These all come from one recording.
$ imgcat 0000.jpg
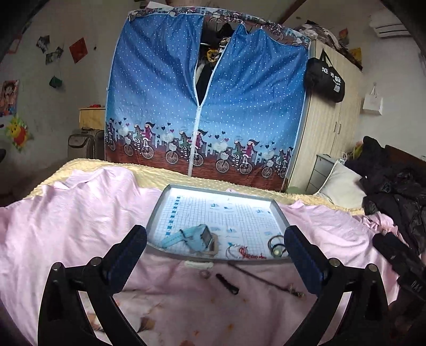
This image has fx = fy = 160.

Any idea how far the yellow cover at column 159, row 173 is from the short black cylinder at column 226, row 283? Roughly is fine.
Straight line: 48 cm.
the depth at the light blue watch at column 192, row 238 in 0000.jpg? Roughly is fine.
About 28 cm from the camera.
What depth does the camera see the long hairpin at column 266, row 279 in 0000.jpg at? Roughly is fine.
The long hairpin at column 266, row 279 in 0000.jpg sits about 27 cm away.
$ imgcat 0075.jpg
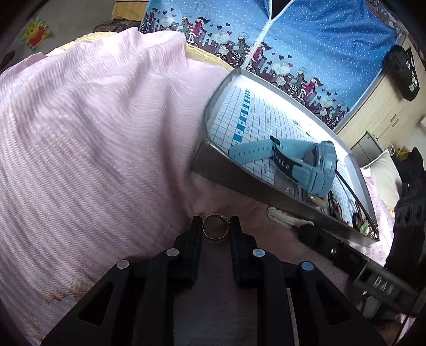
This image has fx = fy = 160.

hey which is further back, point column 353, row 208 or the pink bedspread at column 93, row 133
The more distant is point column 353, row 208.
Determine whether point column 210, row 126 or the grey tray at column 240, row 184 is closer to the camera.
Pretty sure it's the grey tray at column 240, row 184.
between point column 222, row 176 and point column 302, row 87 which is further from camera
Point column 302, row 87 is the more distant one.
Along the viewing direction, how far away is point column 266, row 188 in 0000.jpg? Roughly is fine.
Estimated at 127 cm.
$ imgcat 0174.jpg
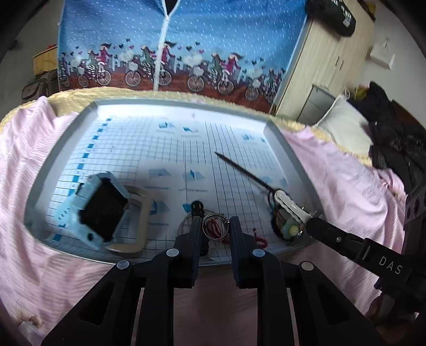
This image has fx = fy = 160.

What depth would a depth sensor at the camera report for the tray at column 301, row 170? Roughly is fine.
Depth: 23 cm.
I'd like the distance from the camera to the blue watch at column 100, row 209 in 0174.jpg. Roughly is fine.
9 cm or so.
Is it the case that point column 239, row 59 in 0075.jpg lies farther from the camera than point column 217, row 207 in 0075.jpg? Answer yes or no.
Yes.
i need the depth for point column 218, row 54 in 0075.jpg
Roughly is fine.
Approximately 73 cm.
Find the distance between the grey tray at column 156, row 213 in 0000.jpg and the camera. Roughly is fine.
Depth: 38 cm.
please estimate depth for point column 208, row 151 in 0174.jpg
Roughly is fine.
I'd say 23 cm.
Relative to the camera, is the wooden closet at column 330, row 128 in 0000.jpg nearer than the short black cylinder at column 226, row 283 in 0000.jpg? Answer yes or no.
No.
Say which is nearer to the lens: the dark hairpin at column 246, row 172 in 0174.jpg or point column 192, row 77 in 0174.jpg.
That would be the dark hairpin at column 246, row 172 in 0174.jpg.
